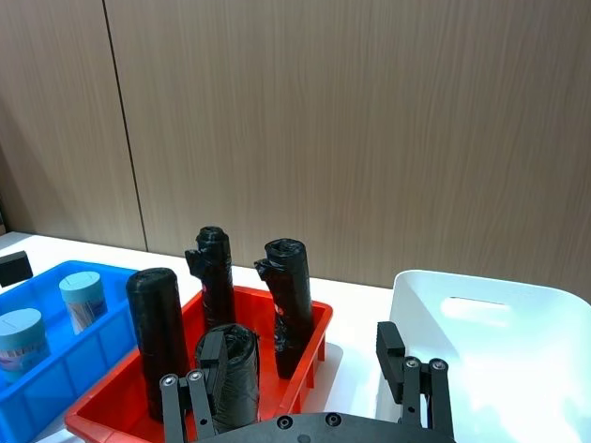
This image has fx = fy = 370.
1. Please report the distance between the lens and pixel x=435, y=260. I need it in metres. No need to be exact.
About 0.59 metres from the camera.
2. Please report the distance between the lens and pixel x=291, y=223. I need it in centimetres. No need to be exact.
The depth is 64 centimetres.
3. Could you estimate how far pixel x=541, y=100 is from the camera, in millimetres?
470 millimetres from the camera.
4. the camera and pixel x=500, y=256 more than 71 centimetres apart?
No.
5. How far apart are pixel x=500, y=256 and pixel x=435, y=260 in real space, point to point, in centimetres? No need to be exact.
It comes to 9 centimetres.
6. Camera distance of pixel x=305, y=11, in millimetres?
Estimated at 517 millimetres.
